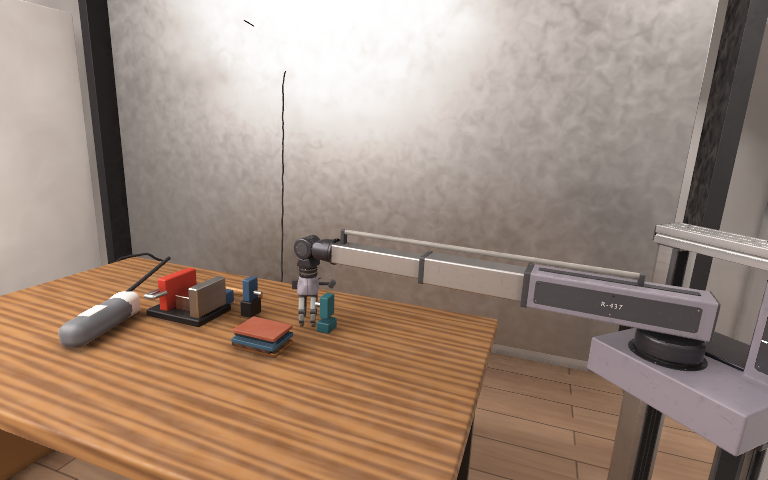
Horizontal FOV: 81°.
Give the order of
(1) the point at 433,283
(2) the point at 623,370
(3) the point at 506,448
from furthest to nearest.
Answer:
(3) the point at 506,448 > (1) the point at 433,283 > (2) the point at 623,370

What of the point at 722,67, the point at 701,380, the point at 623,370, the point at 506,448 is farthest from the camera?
the point at 506,448

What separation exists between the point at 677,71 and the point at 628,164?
1.202 ft

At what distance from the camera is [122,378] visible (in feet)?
3.717

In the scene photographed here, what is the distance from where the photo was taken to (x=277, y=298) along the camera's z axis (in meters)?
1.692

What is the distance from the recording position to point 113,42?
2.525 meters

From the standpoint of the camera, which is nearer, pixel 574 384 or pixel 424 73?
pixel 424 73

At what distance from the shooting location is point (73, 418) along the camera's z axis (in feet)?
3.203

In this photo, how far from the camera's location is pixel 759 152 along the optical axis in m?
2.200

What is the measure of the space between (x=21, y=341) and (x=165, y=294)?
0.393m

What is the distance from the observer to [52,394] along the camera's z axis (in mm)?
1057

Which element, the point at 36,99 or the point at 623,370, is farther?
the point at 36,99

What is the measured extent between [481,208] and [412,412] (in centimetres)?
118.1

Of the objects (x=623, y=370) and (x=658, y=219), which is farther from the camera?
(x=658, y=219)

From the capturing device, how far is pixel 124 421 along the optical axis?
0.973 m

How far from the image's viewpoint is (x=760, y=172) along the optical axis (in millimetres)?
2216

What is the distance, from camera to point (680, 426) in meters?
2.229

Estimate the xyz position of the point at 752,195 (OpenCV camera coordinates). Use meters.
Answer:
(1.847, -0.223, 2.247)

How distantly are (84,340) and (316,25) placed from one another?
162.6cm

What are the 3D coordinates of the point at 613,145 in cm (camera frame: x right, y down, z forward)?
(91.7, -37.8, 179.2)

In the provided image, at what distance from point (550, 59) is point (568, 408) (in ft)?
5.633

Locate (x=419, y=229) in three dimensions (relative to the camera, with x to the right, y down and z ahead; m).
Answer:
(0.170, -0.050, 2.146)

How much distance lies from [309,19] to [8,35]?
158.1 cm
